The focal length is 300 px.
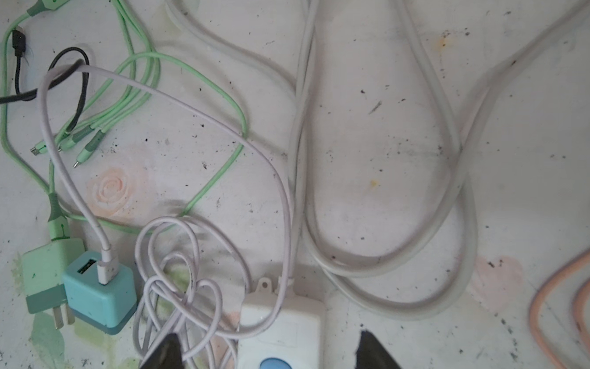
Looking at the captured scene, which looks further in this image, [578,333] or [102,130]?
[102,130]

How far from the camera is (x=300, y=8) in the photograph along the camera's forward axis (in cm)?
23.0

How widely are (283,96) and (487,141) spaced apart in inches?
5.51

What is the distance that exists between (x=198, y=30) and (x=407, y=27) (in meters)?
0.160

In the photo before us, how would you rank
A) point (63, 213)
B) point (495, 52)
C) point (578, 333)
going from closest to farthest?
point (578, 333) → point (495, 52) → point (63, 213)

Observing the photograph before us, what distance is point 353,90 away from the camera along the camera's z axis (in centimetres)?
21.8

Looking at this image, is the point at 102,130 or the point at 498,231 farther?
the point at 102,130

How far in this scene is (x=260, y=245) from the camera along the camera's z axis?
0.706 feet

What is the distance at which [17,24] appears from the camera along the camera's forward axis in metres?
0.260

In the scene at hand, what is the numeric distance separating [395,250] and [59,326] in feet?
0.884

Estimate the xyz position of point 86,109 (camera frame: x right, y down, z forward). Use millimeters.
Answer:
(-189, -63, 249)

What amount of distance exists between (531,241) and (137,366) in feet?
0.930

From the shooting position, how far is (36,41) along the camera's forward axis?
266 millimetres

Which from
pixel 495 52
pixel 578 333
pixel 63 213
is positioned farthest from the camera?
pixel 63 213

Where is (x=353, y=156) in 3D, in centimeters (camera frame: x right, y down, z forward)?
(4.0, -1.8, 21.3)

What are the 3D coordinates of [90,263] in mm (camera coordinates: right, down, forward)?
(-152, 55, 206)

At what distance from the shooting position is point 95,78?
0.824 ft

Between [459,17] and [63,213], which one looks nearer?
[459,17]

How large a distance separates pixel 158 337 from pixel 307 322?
11.7 centimetres

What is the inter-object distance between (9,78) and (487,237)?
0.429 meters

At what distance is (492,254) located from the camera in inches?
7.69

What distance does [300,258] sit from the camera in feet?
0.691

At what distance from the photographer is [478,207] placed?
199mm
